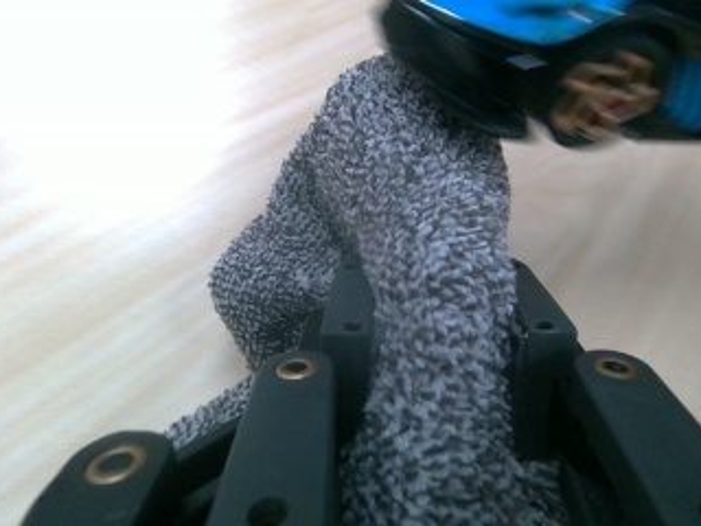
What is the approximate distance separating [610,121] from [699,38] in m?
0.019

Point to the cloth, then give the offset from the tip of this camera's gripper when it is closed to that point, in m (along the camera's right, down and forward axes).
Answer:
(412,272), offset (-0.008, -0.006, -0.037)

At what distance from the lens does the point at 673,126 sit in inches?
3.40

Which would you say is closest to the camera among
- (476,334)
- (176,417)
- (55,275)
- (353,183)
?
(476,334)

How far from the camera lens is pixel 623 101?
8.1 cm

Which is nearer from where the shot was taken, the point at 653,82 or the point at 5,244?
the point at 653,82

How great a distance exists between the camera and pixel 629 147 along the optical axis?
0.223 m

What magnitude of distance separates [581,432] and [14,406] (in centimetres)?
14.3

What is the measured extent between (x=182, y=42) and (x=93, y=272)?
14.0cm

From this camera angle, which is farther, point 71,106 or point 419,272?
point 71,106

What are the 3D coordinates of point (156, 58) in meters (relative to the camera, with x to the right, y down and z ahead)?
(-0.093, -0.098, 0.234)

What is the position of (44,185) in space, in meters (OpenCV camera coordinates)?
(-0.112, -0.029, 0.182)

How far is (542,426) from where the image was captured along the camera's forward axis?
6.9cm

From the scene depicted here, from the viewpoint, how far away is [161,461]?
0.191 feet

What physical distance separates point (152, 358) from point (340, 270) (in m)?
0.084

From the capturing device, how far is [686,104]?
8.4 cm

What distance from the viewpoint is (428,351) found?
67 millimetres

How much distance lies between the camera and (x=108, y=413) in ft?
0.444
